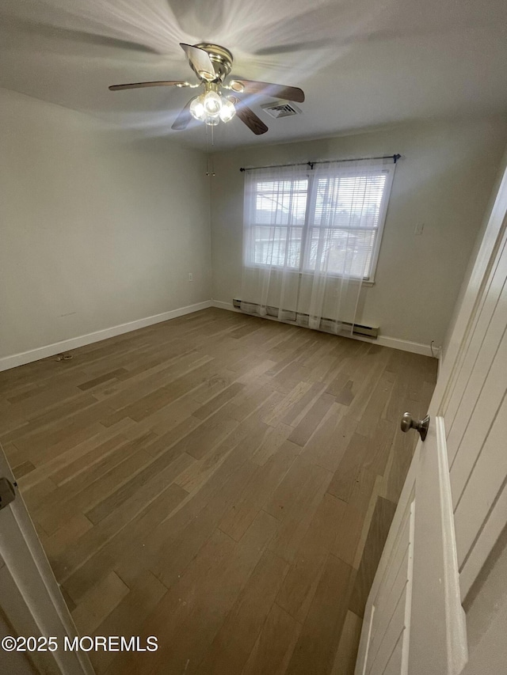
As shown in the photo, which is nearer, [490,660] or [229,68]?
[490,660]

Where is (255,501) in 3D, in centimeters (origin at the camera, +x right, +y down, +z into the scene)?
(1, 89, 146)

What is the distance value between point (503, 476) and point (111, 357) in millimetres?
3257

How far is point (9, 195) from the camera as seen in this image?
7.88ft

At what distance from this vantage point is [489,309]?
1.46 feet

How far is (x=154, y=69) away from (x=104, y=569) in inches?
118

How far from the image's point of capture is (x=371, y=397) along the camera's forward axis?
2.40 meters

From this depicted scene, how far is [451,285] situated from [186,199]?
3611mm

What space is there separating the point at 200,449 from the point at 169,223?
325 cm

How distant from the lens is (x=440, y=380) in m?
0.76

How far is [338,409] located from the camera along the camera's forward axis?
2.23 m

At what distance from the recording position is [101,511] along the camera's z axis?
137cm

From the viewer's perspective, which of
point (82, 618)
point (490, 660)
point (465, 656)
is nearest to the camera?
point (490, 660)

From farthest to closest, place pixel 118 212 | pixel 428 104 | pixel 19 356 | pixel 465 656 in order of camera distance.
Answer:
pixel 118 212 → pixel 19 356 → pixel 428 104 → pixel 465 656

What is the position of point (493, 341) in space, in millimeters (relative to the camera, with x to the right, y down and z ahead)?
(344, 6, 384)

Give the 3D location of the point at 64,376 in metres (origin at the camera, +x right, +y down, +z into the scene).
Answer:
(-1.81, 0.37, 2.57)

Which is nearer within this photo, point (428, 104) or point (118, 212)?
point (428, 104)

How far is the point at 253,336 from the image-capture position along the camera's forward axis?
3.61 m

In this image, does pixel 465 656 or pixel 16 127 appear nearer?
pixel 465 656

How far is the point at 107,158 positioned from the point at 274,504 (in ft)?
12.2

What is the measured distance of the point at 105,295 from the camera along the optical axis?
333 centimetres

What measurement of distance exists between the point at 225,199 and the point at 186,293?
160 cm

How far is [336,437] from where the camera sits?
1933 mm
